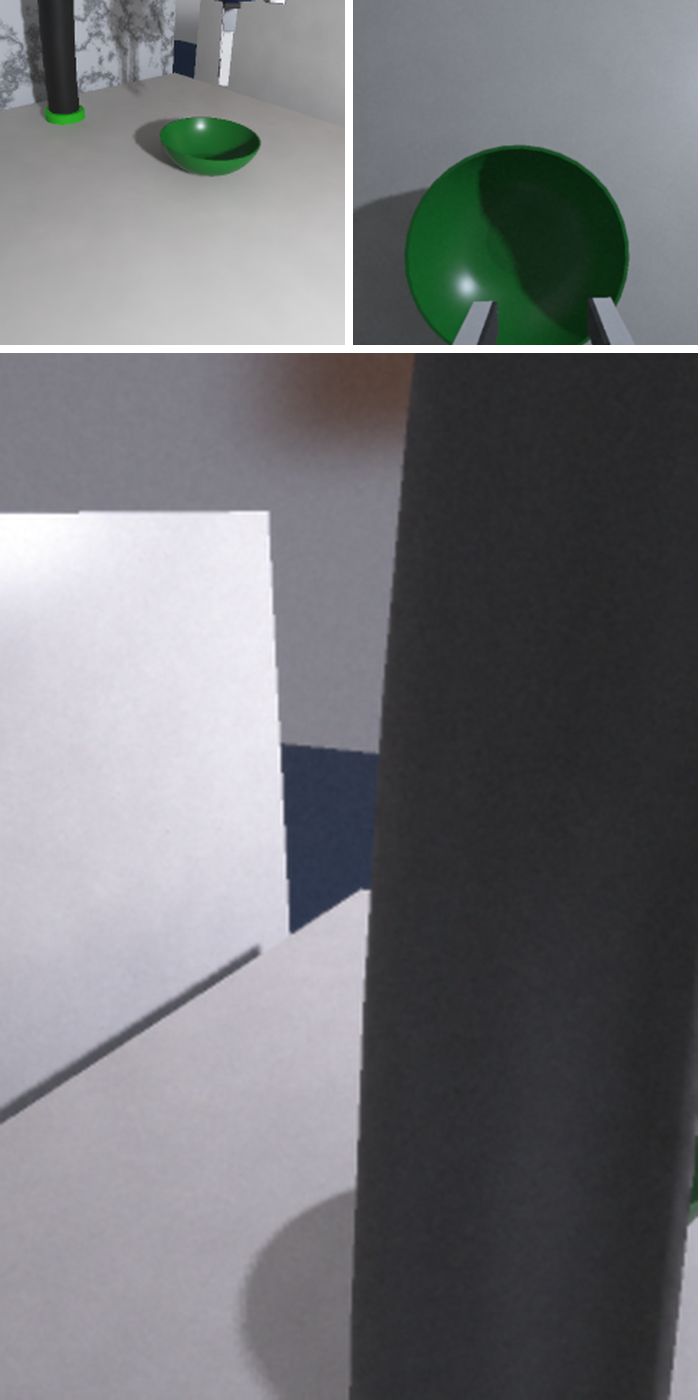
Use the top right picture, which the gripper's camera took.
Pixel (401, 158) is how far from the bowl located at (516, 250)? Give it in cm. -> 14.5 cm.
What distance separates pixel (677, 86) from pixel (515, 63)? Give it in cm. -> 16.6 cm.
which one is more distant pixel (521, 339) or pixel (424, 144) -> Pixel (424, 144).
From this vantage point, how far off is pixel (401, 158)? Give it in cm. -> 27.8 cm.
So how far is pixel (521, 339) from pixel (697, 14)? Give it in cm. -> 35.6 cm.
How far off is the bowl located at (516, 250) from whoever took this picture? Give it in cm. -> 26.8 cm.
